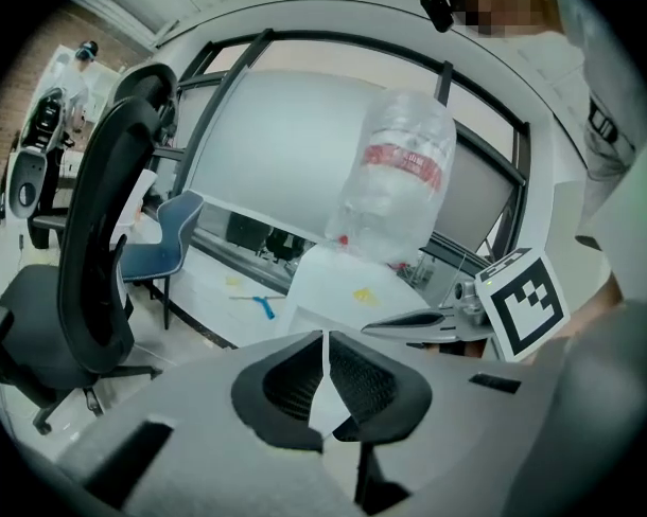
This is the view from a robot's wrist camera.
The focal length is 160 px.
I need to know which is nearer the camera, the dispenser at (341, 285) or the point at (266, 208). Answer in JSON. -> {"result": "dispenser at (341, 285)"}
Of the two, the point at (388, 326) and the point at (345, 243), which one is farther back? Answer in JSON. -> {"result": "point at (345, 243)"}
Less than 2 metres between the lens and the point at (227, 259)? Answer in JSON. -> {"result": true}
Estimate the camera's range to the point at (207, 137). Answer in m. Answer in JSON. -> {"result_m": 0.983}
